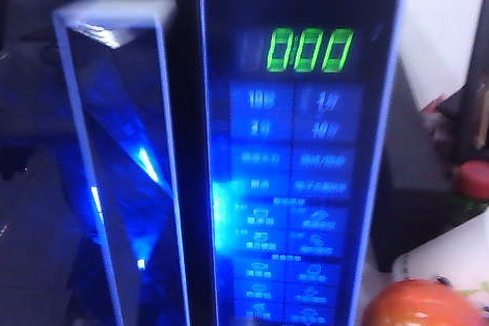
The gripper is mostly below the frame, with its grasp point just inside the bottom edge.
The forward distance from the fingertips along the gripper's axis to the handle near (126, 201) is 10 centimetres.
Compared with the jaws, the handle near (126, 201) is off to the left.
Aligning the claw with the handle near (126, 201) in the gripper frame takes 3 centimetres to the left and 5 centimetres down.
